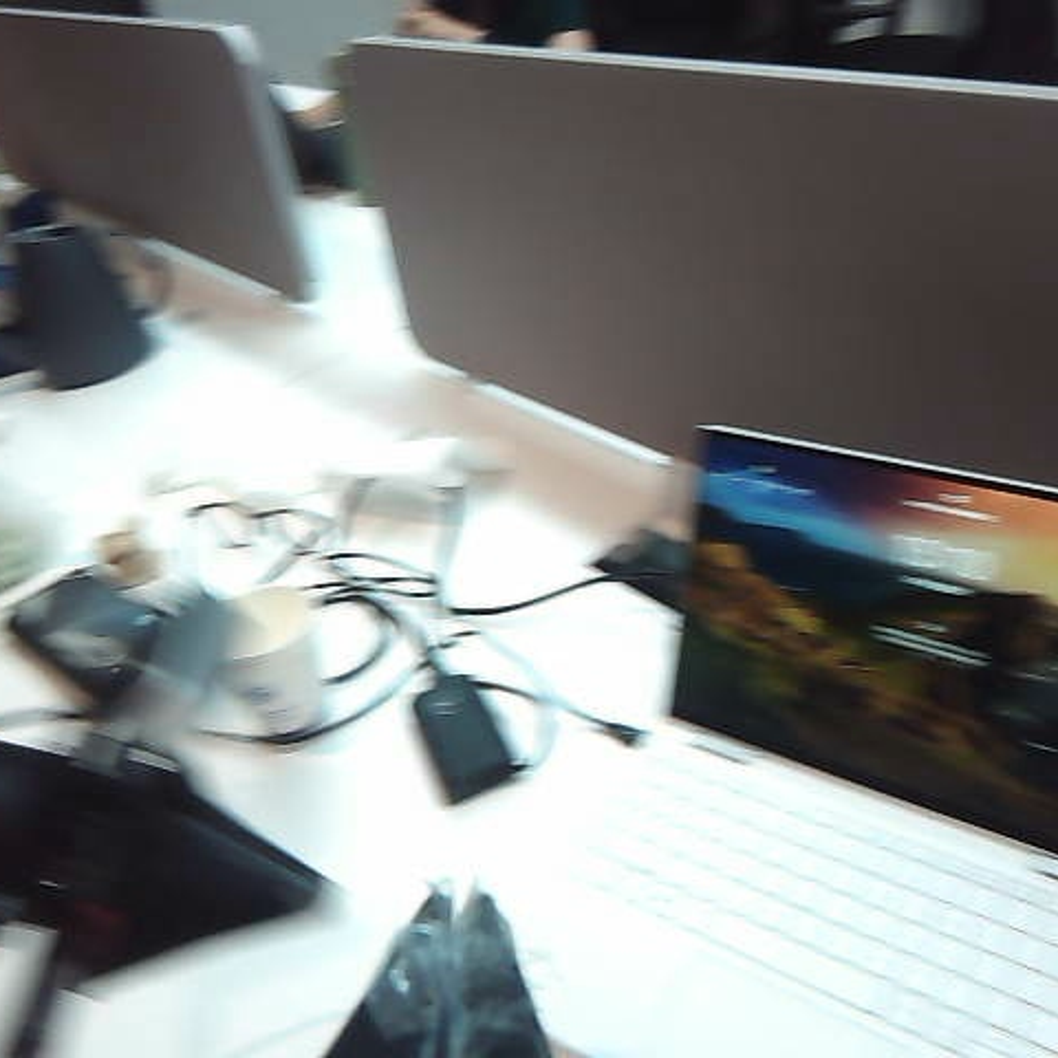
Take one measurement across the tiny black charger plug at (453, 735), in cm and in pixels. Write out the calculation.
Physical span ≈ 4.7 cm
Opposite edges: (426, 750), (491, 717)
Span in pixels = √((491 − 426)² + (750 − 717)²) = 73 px
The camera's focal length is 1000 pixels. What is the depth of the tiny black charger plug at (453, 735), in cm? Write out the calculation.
Distance from the camera = focal length × physical span / span in pixels = 1000 × 4.7 / 73 = 64.4 cm
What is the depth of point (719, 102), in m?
0.66
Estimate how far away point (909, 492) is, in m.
0.54
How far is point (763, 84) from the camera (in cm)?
62.9
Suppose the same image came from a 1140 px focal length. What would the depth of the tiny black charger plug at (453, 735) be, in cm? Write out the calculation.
Distance from the camera = focal length × physical span / span in pixels = 1140 × 4.7 / 73 = 73.4 cm
